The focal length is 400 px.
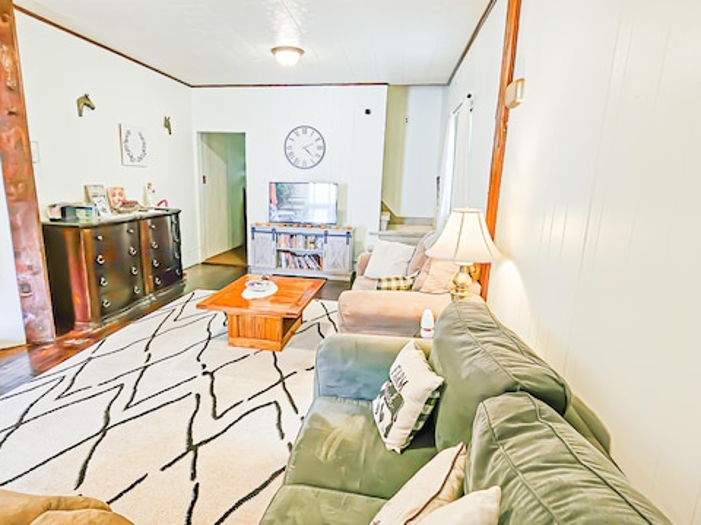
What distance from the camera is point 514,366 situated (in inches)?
44.0

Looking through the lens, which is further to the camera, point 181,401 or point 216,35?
point 216,35

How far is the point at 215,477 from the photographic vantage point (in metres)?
1.72

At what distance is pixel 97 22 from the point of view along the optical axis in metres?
3.20

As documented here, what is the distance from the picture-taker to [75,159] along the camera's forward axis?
3535mm

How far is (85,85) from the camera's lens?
3.61 m

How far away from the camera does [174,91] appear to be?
504cm

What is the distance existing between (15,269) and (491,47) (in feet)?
12.5

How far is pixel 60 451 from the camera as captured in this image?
1820mm

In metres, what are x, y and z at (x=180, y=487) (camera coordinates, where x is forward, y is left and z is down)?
(1.65, 0.73, 0.96)

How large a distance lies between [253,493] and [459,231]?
5.12 ft

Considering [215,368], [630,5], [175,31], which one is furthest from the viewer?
[175,31]

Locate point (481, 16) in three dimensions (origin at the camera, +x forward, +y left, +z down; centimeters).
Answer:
(307, -99, -188)

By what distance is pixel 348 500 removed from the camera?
1145mm

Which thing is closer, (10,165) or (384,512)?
(384,512)

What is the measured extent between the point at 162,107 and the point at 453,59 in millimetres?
3469

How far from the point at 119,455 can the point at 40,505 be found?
107 cm

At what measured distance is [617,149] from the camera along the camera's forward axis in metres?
1.17

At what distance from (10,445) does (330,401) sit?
5.25 feet

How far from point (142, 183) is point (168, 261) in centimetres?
100

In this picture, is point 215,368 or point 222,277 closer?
point 215,368

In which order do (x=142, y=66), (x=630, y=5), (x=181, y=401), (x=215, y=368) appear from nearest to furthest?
(x=630, y=5)
(x=181, y=401)
(x=215, y=368)
(x=142, y=66)

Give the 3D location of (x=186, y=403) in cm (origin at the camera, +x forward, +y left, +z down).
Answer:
(226, 96, 82)
